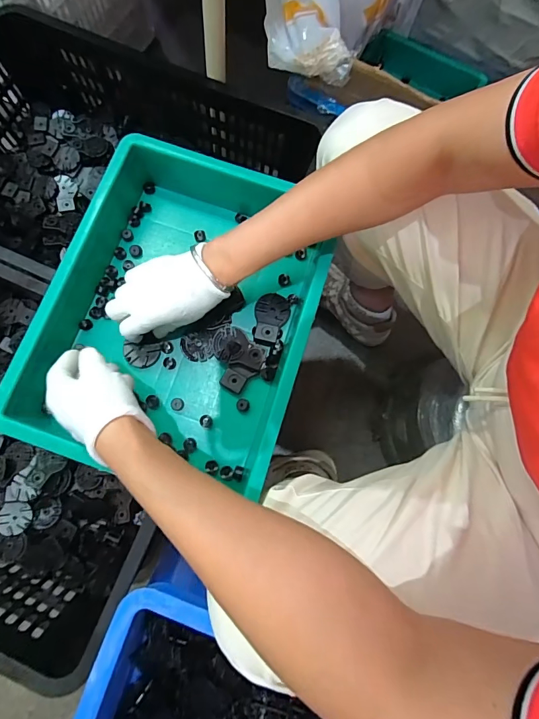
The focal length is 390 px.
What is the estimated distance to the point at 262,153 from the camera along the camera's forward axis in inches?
23.53

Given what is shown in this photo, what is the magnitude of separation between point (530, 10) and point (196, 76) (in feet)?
2.131

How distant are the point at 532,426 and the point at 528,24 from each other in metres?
0.840

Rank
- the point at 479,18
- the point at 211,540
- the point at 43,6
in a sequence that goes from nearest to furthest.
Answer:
1. the point at 211,540
2. the point at 43,6
3. the point at 479,18

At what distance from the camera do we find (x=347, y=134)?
0.383 meters

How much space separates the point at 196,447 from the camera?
445mm

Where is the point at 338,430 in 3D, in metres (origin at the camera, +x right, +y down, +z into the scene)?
(0.126, 0.124, 0.775)

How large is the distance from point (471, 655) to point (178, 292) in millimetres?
327

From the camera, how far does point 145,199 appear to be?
1.560 feet

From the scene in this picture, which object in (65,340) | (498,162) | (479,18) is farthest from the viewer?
(479,18)

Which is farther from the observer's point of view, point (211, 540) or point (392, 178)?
point (392, 178)

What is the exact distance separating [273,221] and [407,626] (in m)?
0.300

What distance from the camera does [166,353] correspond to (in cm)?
45.4

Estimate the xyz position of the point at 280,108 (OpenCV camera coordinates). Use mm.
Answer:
(14, -362, 521)

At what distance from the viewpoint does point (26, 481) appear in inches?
21.25

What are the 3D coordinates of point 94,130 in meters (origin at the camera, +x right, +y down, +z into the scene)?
(-0.295, -0.386, 0.595)

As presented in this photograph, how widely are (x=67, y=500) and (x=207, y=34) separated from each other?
0.646m

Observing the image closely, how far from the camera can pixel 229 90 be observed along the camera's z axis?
516 mm

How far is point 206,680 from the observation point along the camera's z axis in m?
0.571

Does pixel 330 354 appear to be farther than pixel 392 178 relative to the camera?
Yes

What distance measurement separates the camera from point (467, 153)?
0.298 meters

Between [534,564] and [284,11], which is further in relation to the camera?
[284,11]

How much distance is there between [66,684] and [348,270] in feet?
1.876
